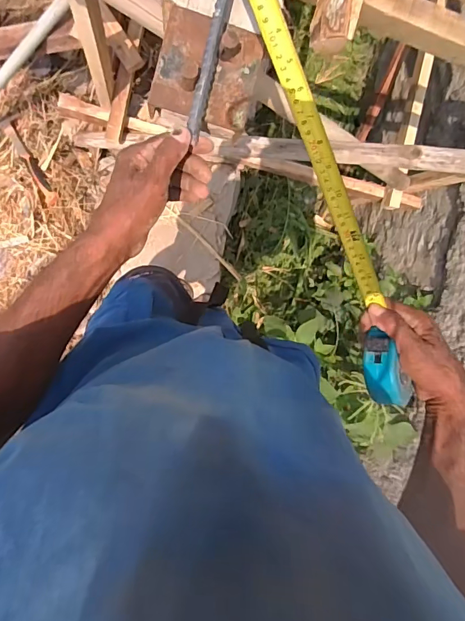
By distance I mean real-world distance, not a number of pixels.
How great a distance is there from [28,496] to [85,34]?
0.94 meters

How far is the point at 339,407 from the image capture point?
133.0cm

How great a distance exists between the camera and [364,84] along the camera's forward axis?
2011 millimetres

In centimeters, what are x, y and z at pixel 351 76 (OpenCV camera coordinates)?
(59.7, -117.8, 199.1)

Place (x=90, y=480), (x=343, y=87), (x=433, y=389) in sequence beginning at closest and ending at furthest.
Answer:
(x=90, y=480) → (x=433, y=389) → (x=343, y=87)

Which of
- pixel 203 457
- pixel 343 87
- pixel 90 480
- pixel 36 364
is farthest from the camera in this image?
pixel 343 87

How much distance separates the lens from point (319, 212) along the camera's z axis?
80.91 inches

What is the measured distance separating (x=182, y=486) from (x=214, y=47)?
377 millimetres

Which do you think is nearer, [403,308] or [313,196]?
[403,308]

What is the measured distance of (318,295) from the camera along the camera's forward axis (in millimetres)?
1861

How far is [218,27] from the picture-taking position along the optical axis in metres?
0.38

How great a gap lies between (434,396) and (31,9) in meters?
1.48

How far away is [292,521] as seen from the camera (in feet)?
0.72

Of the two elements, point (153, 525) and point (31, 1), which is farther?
point (31, 1)

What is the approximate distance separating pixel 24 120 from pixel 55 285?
1219mm

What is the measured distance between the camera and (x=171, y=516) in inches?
7.27

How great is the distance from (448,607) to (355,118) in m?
2.10

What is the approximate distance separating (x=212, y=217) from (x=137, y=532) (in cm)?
128.8

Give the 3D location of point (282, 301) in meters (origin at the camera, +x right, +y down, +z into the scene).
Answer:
(0.239, -0.054, 2.031)

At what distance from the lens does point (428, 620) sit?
211 millimetres

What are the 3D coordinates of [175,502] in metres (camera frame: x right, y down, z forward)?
(-0.024, 0.081, 0.191)

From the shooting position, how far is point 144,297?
544 millimetres

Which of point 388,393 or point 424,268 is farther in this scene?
point 424,268
